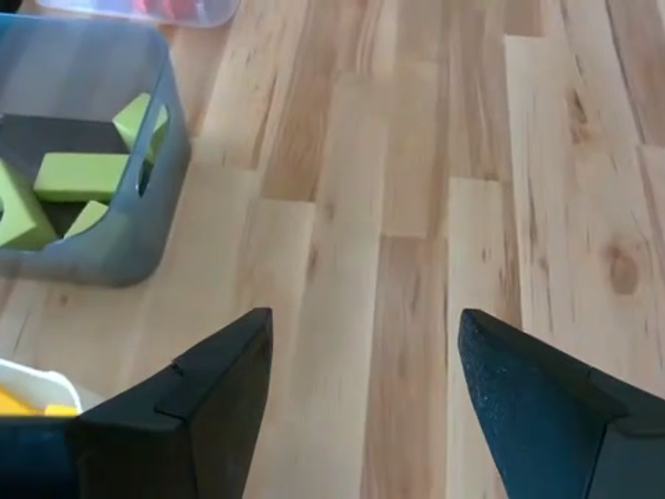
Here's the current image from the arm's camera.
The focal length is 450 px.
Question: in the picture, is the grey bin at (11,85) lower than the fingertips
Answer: no

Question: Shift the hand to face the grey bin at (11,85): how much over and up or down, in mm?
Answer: 240 left, then 60 up

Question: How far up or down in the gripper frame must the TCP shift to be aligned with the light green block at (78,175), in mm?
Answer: 5 up

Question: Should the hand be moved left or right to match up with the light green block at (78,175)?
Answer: left

